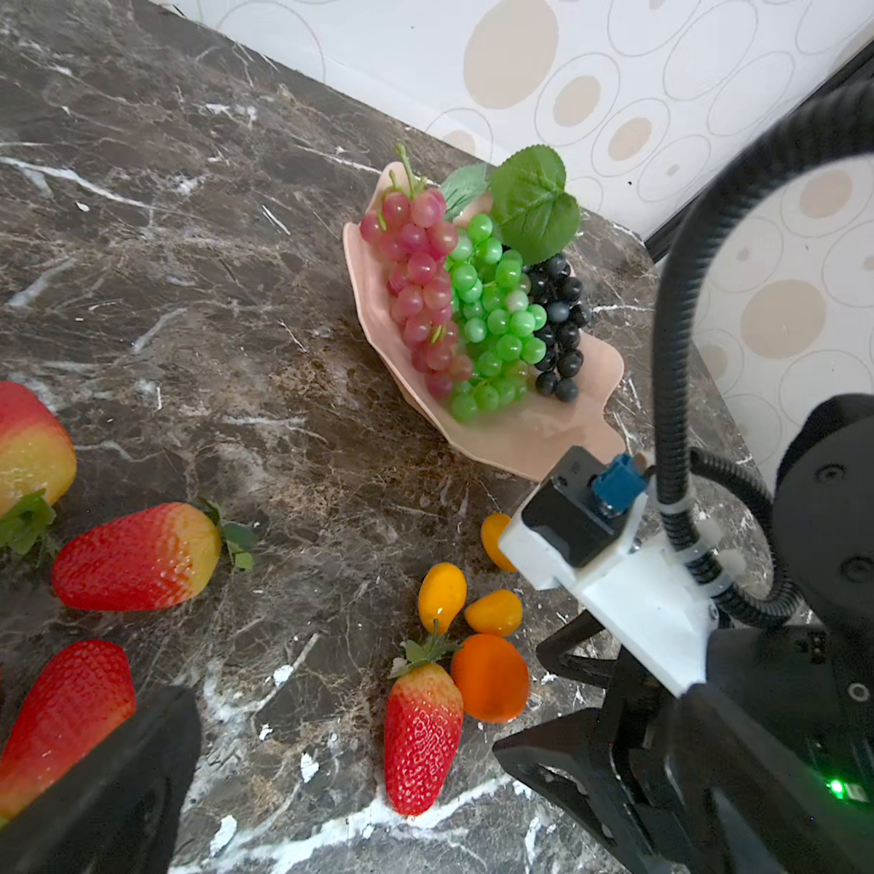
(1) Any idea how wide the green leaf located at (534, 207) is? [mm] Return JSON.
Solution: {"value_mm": 56}
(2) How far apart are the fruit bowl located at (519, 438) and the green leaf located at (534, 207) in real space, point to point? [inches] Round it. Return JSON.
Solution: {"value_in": 6}
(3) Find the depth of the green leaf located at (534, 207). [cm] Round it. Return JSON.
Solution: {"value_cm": 37}
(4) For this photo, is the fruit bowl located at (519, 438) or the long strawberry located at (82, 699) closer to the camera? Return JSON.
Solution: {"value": "long strawberry"}
